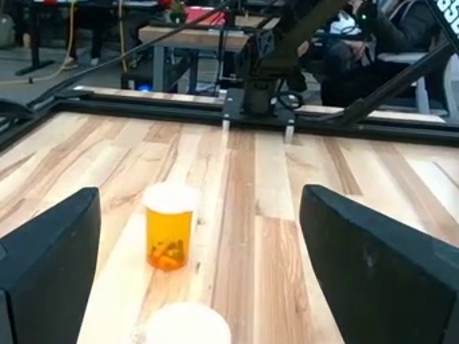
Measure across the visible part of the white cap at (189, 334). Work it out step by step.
True span ≈ 4.5 cm
Endpoints: (146, 334), (230, 334)
Span in pixels = 230 - 146 = 84 px
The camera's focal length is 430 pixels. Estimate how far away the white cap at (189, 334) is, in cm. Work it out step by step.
Distance from the camera = focal length · true span / span in pixels = 430 · 4.5 / 84 = 23.0 cm
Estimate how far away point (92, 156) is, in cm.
61.8
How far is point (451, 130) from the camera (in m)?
0.743
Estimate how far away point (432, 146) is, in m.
0.722
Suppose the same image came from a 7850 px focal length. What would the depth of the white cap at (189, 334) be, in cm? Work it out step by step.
Distance from the camera = focal length · true span / span in pixels = 7850 · 4.5 / 84 = 420.5 cm
